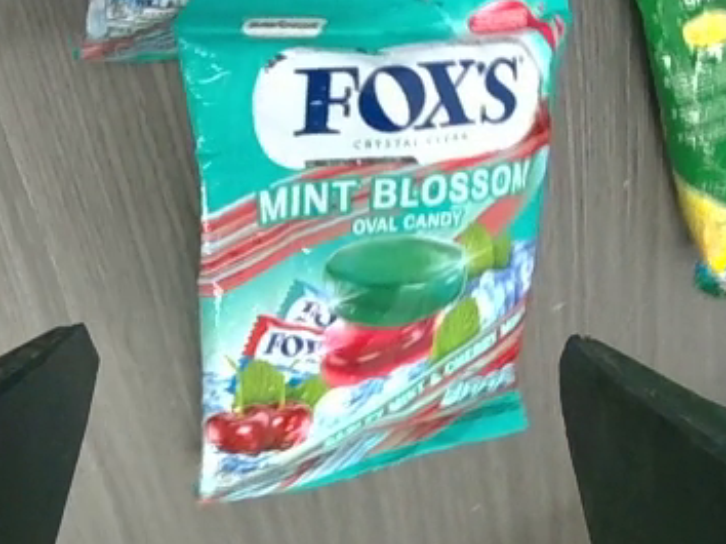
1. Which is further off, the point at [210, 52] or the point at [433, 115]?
the point at [433, 115]
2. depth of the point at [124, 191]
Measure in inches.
approx. 9.4 in
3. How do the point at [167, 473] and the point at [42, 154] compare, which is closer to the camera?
the point at [42, 154]
